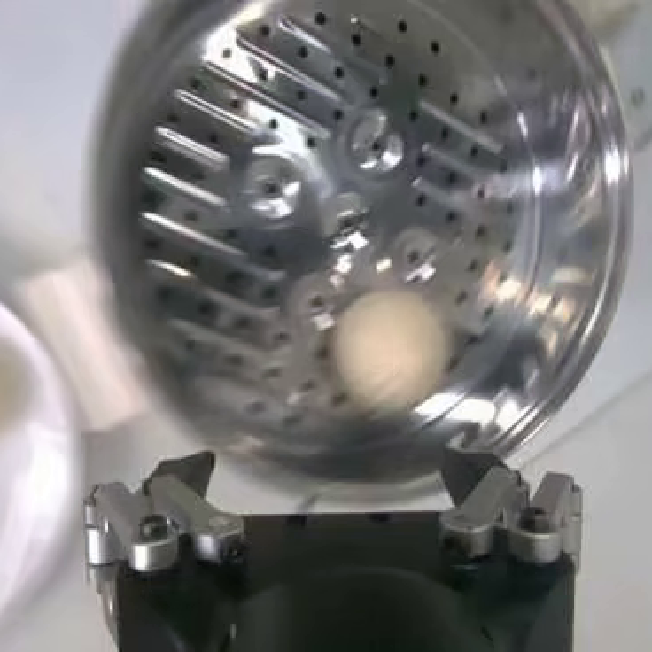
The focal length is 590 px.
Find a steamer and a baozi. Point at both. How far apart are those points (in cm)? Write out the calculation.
Steamer: pixel (275, 162), depth ≈ 33.6 cm
Baozi: pixel (388, 348), depth ≈ 33.6 cm
Offset in the image plane ≈ 12.5 cm
Depth offset = 33.6 − 33.6 = 0.0 cm
Distance = √(offset in the image plane² + depth offset²) = √(12.5² + 0.0²) = 12.5 cm
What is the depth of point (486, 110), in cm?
36.2
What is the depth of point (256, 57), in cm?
32.5
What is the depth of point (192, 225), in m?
0.326
